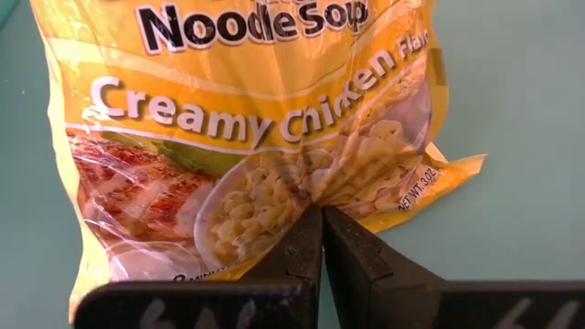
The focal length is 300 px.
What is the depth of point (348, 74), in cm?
9.0
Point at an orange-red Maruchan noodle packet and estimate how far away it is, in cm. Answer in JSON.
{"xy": [244, 109], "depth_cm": 8.2}
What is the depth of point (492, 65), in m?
0.13
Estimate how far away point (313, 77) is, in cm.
8.6
